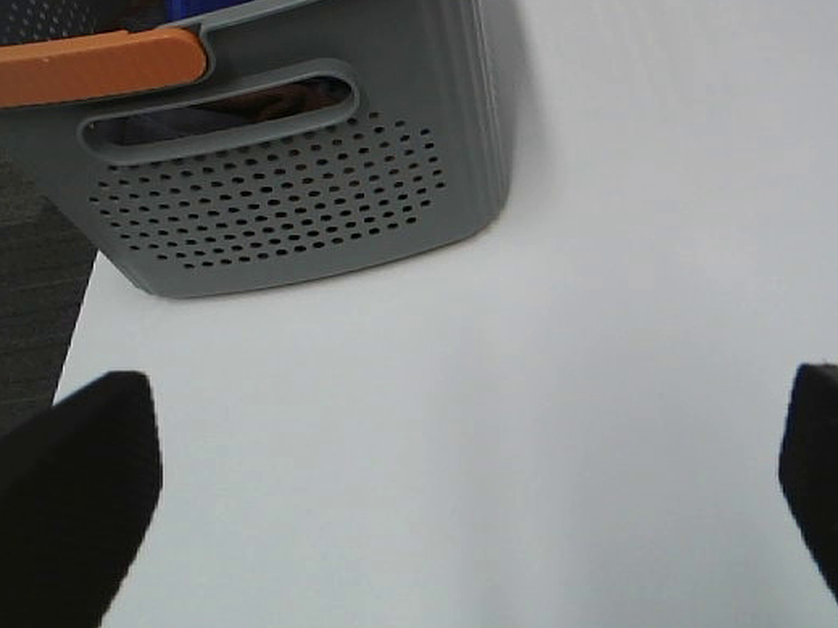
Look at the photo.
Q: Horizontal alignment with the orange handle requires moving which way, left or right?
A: left
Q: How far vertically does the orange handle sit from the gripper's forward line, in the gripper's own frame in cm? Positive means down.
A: -1.7
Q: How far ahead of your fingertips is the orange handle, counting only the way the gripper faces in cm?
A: 20.9
